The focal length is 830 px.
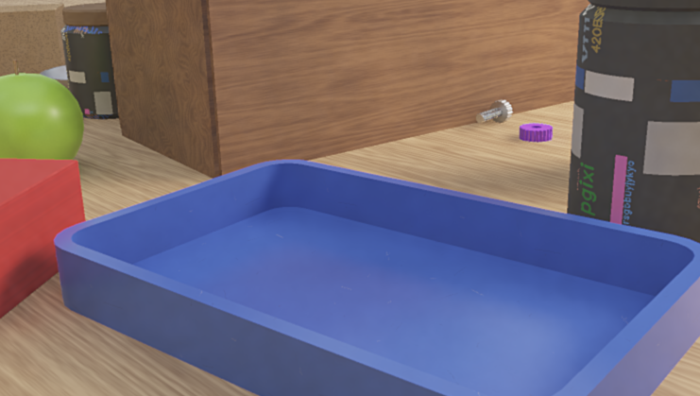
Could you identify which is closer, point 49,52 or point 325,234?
point 325,234

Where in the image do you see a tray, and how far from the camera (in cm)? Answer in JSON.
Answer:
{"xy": [394, 299], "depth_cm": 38.1}

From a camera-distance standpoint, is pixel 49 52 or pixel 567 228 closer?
pixel 567 228

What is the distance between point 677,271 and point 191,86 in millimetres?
345

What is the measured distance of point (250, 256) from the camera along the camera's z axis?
433 mm

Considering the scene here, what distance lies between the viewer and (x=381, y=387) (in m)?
0.270

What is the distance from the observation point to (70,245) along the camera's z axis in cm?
37.9

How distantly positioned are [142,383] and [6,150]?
289mm

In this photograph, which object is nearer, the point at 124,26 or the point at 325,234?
the point at 325,234

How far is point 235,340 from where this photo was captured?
1.022 ft

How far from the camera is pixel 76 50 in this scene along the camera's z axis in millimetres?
741

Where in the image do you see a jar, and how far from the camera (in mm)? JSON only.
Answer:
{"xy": [657, 106], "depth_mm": 393}

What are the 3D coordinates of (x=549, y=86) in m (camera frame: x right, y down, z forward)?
(0.181, -0.101, 0.758)

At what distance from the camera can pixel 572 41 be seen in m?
0.763

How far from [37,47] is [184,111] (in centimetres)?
41.8

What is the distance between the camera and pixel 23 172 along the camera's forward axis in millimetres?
421

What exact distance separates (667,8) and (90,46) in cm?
51.8

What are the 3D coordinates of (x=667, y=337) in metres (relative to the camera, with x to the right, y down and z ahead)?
(0.117, 0.052, 0.310)

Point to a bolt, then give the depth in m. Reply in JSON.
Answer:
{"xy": [496, 112], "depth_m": 0.697}

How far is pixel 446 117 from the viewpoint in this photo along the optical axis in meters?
0.689
